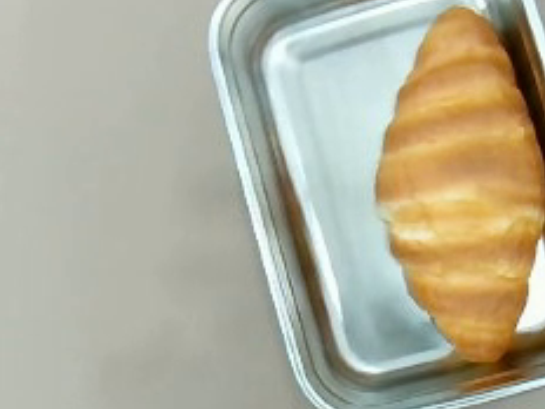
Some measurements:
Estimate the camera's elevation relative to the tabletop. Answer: 38.2 centimeters
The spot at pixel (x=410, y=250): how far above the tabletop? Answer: 3.2 centimeters
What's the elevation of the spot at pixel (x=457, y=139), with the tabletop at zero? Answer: 4.3 centimeters
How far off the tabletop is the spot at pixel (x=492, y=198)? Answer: 4.9 centimeters
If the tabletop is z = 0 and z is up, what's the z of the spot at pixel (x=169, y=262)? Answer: 0.0 centimeters
